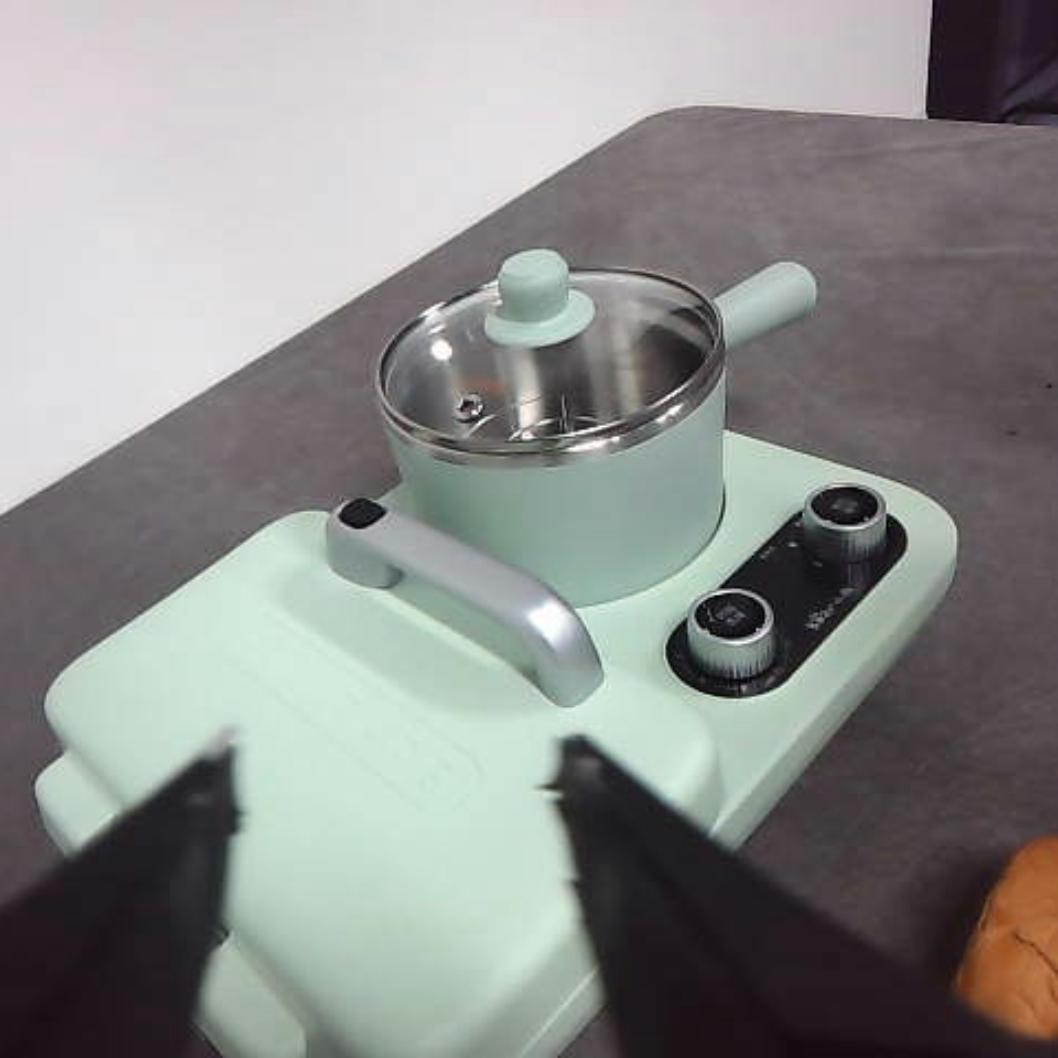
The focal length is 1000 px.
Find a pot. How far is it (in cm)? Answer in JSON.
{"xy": [549, 402], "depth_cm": 45.2}
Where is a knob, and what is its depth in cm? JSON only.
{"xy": [730, 638], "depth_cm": 39.5}
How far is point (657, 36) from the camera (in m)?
1.06
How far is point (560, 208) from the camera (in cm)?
95.0
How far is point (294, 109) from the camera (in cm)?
80.0
